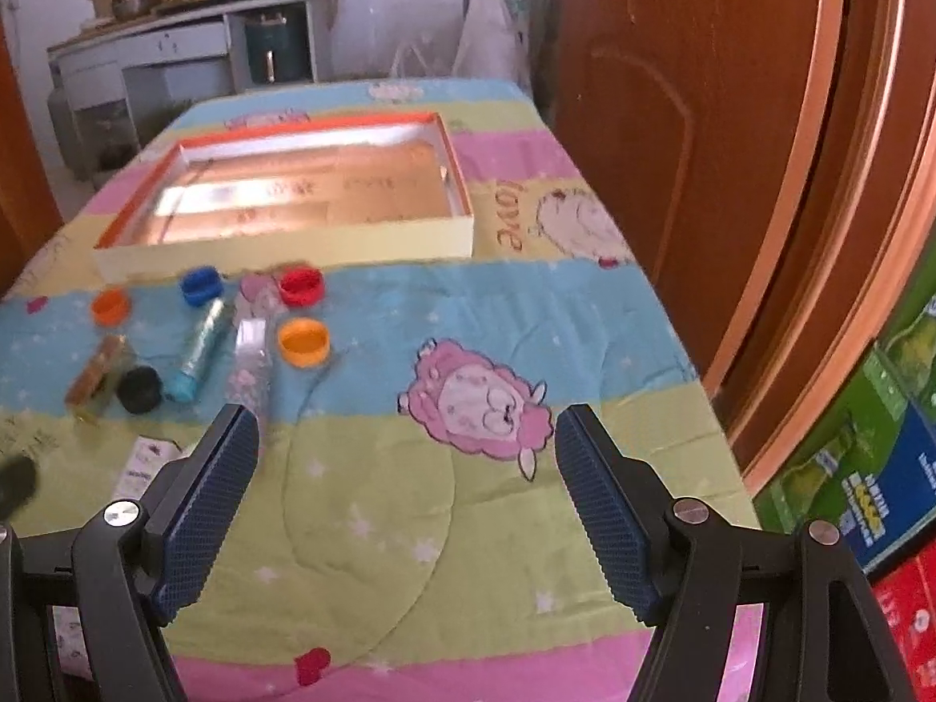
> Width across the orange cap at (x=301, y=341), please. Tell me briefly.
The real width of the orange cap at (x=301, y=341) is roughly 3.1cm.
